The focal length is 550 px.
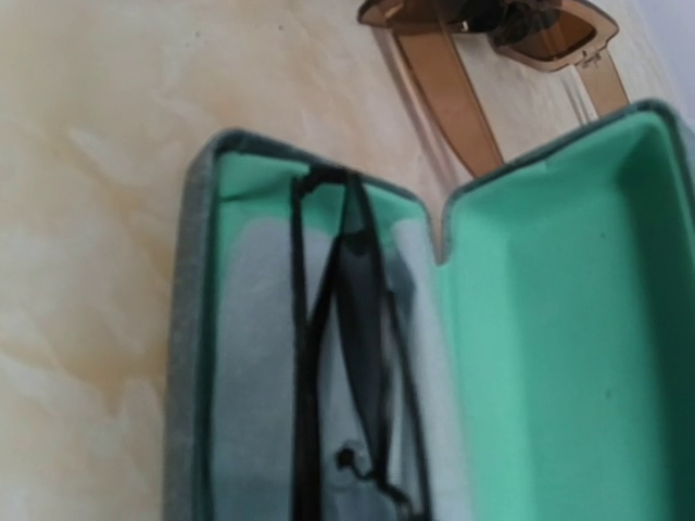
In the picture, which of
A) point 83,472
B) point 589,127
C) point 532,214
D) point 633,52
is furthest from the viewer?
point 633,52

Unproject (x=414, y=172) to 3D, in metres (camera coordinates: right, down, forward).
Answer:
(0.024, -0.029, 0.179)

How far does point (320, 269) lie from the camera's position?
0.413 ft

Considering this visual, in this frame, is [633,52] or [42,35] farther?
[633,52]

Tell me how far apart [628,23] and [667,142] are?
0.414 metres

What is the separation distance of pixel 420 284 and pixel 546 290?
3.6cm

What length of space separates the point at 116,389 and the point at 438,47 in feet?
0.422

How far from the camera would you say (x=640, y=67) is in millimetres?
400

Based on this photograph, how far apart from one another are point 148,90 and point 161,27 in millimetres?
21

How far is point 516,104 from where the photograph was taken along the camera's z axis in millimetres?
239

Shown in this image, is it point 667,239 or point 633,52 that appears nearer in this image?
point 667,239

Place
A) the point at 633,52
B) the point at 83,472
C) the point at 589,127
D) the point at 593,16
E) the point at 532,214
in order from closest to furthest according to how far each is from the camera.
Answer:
the point at 83,472 → the point at 589,127 → the point at 532,214 → the point at 593,16 → the point at 633,52

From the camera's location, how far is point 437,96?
0.163 meters

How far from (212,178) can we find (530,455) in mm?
98

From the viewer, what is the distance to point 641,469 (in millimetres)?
103

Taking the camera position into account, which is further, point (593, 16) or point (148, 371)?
point (593, 16)

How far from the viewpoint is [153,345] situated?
0.111m

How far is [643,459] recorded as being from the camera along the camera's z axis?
10.3 centimetres

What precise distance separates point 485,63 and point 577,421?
170 millimetres

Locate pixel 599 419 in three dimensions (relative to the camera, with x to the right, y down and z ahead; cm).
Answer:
(5.7, 3.5, 11.4)

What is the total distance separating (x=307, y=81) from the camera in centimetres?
16.1

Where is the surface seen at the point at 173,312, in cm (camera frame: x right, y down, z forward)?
(-3.6, 1.1, 11.5)

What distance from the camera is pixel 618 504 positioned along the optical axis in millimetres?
105
